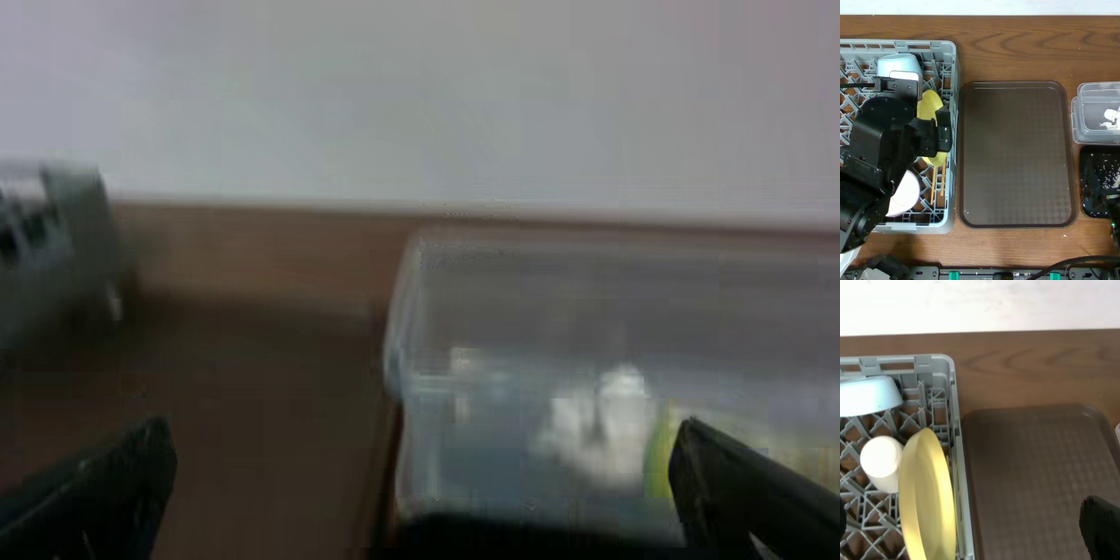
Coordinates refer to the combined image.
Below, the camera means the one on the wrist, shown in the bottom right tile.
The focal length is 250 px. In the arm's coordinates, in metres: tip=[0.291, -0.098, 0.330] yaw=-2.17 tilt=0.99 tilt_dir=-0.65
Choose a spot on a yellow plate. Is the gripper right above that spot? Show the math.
Yellow plate: pixel (927, 490)
Where the gripper would land: (943, 551)
Offset right in the picture ≈ -0.023 m
Offset up in the picture ≈ 0.065 m
Picture right, in the arm's axes = (cos(yaw), sin(yaw)) = (cos(-2.17), sin(-2.17)) = (-0.564, -0.826)
Picture up, in the arm's axes = (-sin(yaw), cos(yaw)) = (0.826, -0.564)
Move = offset right × picture right + offset up × picture up = -0.023 × (-0.564, -0.826) + 0.065 × (0.826, -0.564) = (0.067, -0.018) m
Goal = tip + move = (0.291, -0.098) + (0.067, -0.018) = (0.358, -0.116) m
Distance to move = √(0.067² + (-0.018)²) = 0.069 m
Lined up (within 0.02 m)? 0.069 ≥ 0.02, so no
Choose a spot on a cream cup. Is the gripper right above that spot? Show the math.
Cream cup: pixel (882, 463)
Where the gripper would land: (943, 551)
Offset right in the picture ≈ -0.085 m
Offset up in the picture ≈ 0.102 m
Picture right, in the arm's axes = (cos(yaw), sin(yaw)) = (cos(-2.17), sin(-2.17)) = (-0.564, -0.826)
Picture up, in the arm's axes = (-sin(yaw), cos(yaw)) = (0.826, -0.564)
Move = offset right × picture right + offset up × picture up = -0.085 × (-0.564, -0.826) + 0.102 × (0.826, -0.564) = (0.132, 0.013) m
Goal = tip + move = (0.291, -0.098) + (0.132, 0.013) = (0.423, -0.085) m
Distance to move = √(0.132² + 0.013²) = 0.133 m
Lined up (within 0.02 m)? 0.133 ≥ 0.02, so no
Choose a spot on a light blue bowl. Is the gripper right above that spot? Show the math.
Light blue bowl: pixel (867, 397)
Where the gripper would land: (943, 551)
Offset right in the picture ≈ -0.126 m
Offset up in the picture ≈ 0.209 m
Picture right, in the arm's axes = (cos(yaw), sin(yaw)) = (cos(-2.17), sin(-2.17)) = (-0.564, -0.826)
Picture up, in the arm's axes = (-sin(yaw), cos(yaw)) = (0.826, -0.564)
Move = offset right × picture right + offset up × picture up = -0.126 × (-0.564, -0.826) + 0.209 × (0.826, -0.564) = (0.244, -0.014) m
Goal = tip + move = (0.291, -0.098) + (0.244, -0.014) = (0.535, -0.112) m
Distance to move = √(0.244² + (-0.014)²) = 0.244 m
Lined up (within 0.02 m)? 0.244 ≥ 0.02, so no
